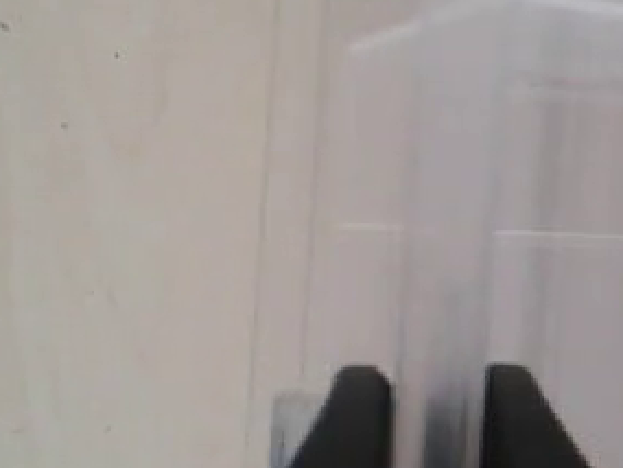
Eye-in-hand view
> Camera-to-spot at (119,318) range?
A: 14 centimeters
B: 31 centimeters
B
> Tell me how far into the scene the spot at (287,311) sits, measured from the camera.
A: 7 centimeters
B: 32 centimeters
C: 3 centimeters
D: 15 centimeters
B
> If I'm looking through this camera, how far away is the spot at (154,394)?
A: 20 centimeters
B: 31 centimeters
B
